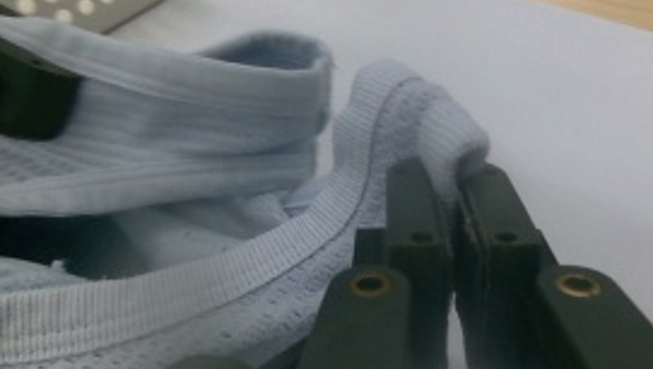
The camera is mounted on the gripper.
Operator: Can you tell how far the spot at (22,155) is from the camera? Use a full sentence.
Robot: The z-distance from the camera to the spot at (22,155) is 16.4 cm.
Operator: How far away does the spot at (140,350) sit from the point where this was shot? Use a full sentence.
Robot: The spot at (140,350) has a depth from the camera of 12.3 cm.
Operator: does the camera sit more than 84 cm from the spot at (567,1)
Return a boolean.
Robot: false
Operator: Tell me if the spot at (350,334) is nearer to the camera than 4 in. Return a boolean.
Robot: true
